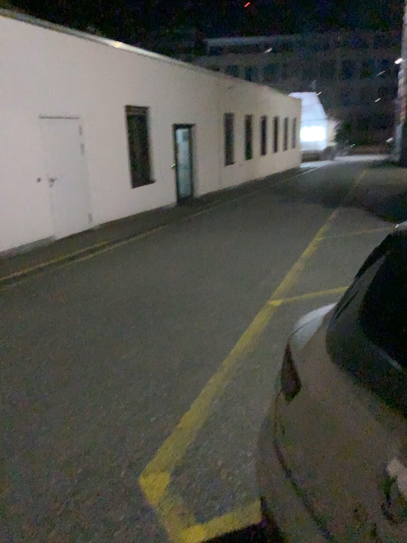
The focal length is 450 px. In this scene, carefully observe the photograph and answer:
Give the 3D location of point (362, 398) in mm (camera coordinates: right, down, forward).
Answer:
(352, 293, 997)

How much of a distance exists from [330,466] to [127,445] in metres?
1.70

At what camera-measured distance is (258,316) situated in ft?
14.2

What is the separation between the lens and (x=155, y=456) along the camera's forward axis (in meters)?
2.36

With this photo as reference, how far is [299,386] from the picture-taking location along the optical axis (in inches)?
46.9

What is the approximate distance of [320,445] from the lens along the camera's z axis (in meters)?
1.06

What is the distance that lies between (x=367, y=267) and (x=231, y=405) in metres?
1.76

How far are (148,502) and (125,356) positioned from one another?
1.58m

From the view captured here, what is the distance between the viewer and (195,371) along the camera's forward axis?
3.27 metres

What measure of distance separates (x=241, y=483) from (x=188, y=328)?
80.1 inches

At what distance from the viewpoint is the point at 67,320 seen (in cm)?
437

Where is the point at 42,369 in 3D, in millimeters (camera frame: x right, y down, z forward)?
(-1188, 767, 3359)

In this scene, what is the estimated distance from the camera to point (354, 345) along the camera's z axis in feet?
3.72

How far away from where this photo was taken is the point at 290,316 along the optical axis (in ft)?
14.0

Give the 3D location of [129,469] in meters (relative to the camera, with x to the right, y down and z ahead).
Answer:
(-0.37, 1.02, 2.27)

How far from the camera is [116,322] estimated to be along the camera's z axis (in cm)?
430

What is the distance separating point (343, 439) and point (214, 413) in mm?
1874

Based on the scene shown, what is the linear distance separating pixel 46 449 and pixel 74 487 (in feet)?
1.21
